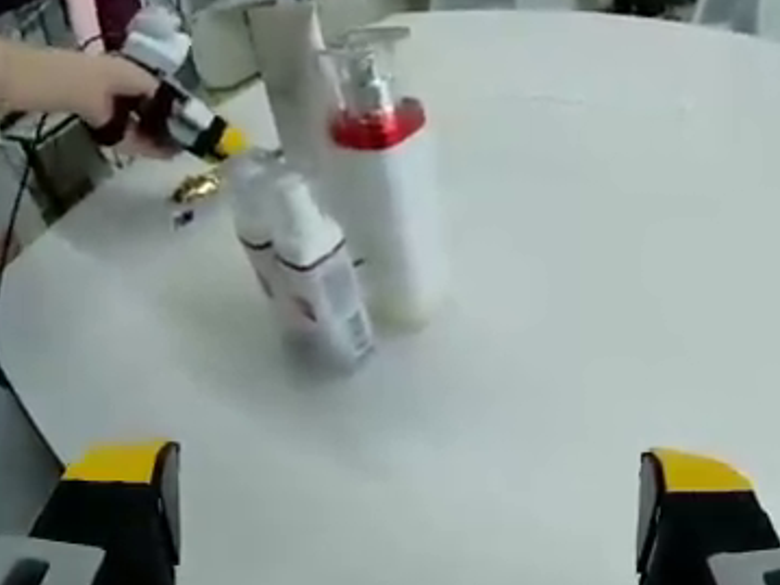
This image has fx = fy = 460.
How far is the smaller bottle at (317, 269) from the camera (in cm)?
22.4
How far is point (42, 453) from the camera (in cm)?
22.4
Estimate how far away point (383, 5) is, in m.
2.465
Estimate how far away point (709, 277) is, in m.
0.252
